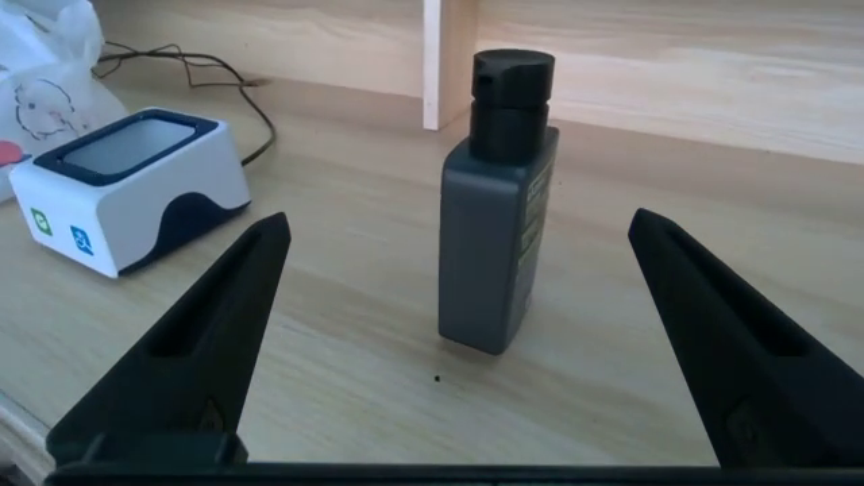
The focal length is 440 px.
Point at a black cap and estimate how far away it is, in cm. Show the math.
Position in the image: (512, 101)
Opposite edges: (508, 162), (515, 49)
Size in pixels = sqrt((515 - 508)^2 + (162 - 49)^2) = 113 px
Physical size: about 4.1 cm
Depth = focal length * physical size / size in pixels = 440 * 4.1 / 113 = 16.0 cm
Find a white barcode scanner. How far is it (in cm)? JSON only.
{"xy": [119, 185], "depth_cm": 24.0}
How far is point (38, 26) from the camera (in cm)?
40.6
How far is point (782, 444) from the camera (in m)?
0.067
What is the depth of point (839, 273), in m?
0.264
